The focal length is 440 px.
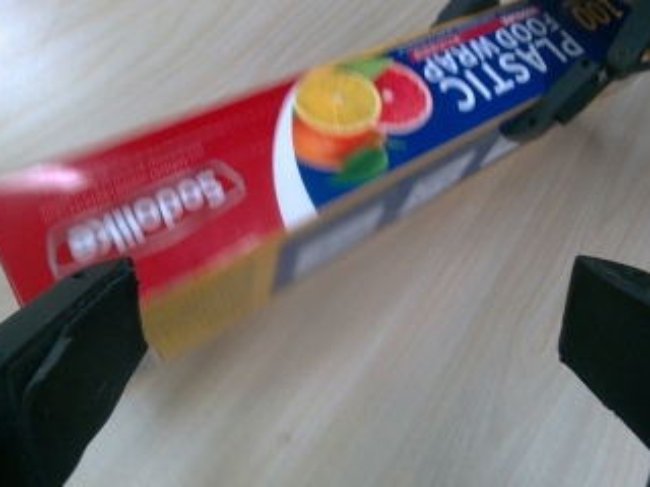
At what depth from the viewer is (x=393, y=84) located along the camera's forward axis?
0.159 m

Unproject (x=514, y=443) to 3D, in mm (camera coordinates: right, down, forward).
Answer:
(89, 94, 210)

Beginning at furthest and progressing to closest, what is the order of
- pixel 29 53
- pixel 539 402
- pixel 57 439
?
pixel 29 53, pixel 539 402, pixel 57 439

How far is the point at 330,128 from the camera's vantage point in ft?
0.482

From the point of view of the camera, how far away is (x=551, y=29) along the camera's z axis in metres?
0.196

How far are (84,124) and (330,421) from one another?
0.203 metres

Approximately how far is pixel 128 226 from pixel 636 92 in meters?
0.376

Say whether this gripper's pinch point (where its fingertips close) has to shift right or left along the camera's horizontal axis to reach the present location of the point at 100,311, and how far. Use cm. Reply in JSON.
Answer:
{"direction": "left", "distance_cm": 4.3}

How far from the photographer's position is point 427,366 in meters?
0.218

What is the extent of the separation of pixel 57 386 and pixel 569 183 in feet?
0.998

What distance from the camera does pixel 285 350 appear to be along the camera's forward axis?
20.8 centimetres

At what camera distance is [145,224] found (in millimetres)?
129

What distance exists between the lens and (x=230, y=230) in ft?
0.434

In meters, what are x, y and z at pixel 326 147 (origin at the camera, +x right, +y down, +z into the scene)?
(0.000, -0.032, 0.145)

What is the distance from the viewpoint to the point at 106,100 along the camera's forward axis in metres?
0.247

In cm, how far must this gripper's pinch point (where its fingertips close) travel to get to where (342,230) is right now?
4.9

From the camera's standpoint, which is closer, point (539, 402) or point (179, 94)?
point (539, 402)

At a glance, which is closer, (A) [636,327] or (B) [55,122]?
(A) [636,327]

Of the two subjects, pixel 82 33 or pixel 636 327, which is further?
pixel 82 33

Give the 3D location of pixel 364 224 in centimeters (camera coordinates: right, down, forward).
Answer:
(1.5, -0.7, 17.1)

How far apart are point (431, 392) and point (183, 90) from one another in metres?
0.217

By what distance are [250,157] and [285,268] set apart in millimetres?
43

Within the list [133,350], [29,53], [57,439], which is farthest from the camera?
[29,53]

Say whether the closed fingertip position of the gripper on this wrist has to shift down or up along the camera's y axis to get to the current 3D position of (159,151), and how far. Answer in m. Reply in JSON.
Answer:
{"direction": "up", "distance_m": 0.037}

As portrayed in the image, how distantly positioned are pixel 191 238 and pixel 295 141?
46 mm

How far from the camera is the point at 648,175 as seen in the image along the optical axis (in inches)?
11.97

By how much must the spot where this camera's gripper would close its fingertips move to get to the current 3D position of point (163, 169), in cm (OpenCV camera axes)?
(-5.5, -3.1, 2.1)
